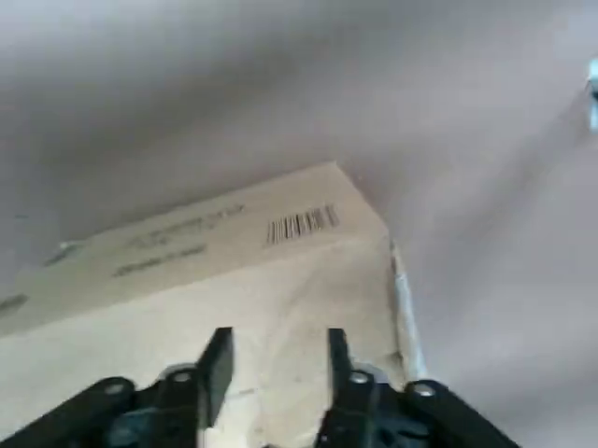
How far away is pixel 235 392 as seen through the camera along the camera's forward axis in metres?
0.282

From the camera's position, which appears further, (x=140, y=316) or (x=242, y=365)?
(x=242, y=365)

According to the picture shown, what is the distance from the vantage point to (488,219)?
458 mm

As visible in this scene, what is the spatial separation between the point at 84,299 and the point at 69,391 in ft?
0.228

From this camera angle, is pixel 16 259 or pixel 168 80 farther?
pixel 16 259

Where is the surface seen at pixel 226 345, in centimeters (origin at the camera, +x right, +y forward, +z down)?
(-2.8, 13.9, 4.5)

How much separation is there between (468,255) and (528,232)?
0.083 meters

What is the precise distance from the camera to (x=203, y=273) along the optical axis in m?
0.250

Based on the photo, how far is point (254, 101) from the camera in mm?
385

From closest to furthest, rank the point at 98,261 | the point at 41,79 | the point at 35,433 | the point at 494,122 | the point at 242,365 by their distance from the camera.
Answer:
the point at 35,433 → the point at 242,365 → the point at 98,261 → the point at 41,79 → the point at 494,122

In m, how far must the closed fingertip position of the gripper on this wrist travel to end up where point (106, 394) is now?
0.073

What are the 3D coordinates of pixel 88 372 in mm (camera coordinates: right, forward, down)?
(-153, 260, 104)

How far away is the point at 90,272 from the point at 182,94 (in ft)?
0.651

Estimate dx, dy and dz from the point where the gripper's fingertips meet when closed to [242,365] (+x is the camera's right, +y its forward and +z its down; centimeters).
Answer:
(-3.5, 11.6, 5.2)

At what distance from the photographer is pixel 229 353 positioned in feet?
0.476

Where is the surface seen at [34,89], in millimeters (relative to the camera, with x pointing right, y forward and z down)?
(-270, 364, -142)

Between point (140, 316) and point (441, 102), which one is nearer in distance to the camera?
point (140, 316)

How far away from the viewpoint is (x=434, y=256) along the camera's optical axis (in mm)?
470

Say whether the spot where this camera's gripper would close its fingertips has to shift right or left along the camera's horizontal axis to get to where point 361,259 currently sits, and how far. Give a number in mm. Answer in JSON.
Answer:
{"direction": "right", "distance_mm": 49}

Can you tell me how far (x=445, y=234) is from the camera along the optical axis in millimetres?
460

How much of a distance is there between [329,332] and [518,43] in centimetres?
40.9

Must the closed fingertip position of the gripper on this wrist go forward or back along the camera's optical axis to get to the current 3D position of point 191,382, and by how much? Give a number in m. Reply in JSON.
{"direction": "back", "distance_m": 0.050}

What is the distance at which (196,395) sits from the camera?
0.338ft

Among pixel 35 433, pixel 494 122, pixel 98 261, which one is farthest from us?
pixel 494 122

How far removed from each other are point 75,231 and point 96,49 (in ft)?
0.654

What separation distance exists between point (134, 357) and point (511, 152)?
1.471 feet

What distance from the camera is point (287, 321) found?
25.8 cm
